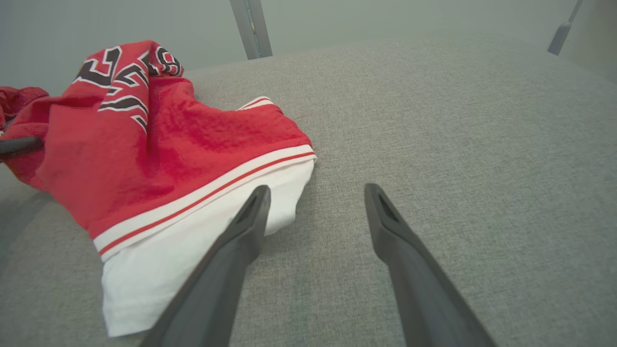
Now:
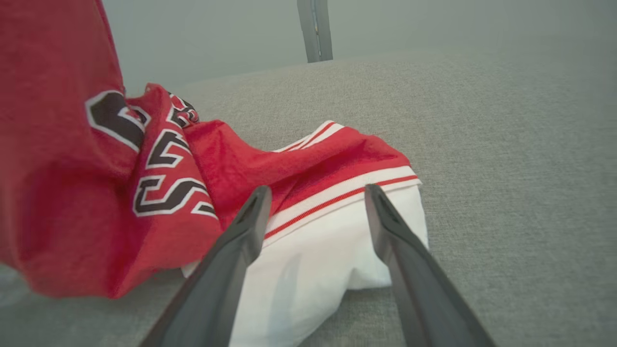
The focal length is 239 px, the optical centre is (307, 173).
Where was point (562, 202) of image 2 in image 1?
[429, 162]
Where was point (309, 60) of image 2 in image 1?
[249, 57]
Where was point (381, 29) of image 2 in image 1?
[314, 28]
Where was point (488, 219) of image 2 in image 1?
[370, 180]
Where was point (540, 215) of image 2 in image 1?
[410, 173]
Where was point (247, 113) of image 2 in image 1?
hidden
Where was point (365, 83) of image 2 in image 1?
[285, 77]
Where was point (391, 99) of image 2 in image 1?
[305, 89]
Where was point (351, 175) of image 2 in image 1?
[258, 155]
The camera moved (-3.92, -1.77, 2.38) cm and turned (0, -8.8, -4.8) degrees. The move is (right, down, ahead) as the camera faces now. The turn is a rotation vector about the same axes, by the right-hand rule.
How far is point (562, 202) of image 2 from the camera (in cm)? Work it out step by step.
Same point in image 1: (429, 162)
Lens distortion: too large to triangulate
Estimated depth ≈ 14.4 cm
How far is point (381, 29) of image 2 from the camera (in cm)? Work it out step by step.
Same point in image 1: (314, 28)
Lens distortion: small
With the camera's turn undone = (314, 28) rotated by (0, 8.8, 4.8) degrees = (364, 28)
Shift in x = 364 − 381 = -17 px
Pixels from centre = 364 − 307 = 57 px
Depth = (focal length × move right − pixels from centre × move ahead) ÷ shift = (239 × (-3.92) − 57 × 2.38) ÷ (-17) = (-936.88 − 135.66) ÷ (-17) = -1072.54 ÷ (-17) = 63.1 cm
